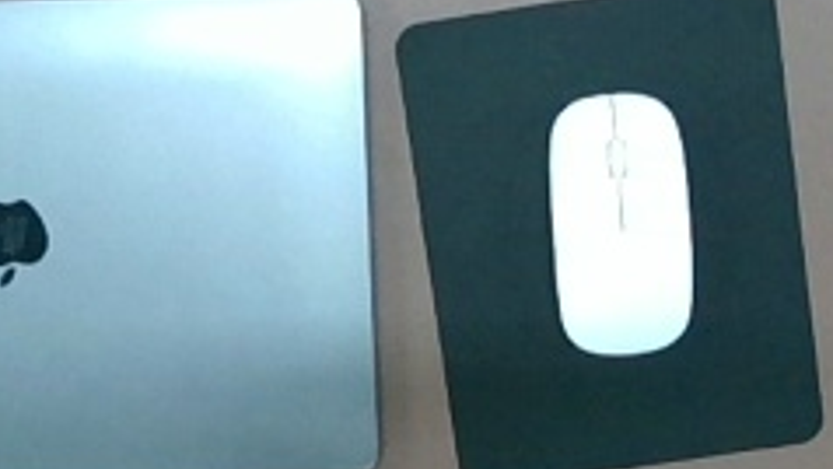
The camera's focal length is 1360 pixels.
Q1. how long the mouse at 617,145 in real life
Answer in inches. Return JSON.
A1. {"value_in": 4.5}

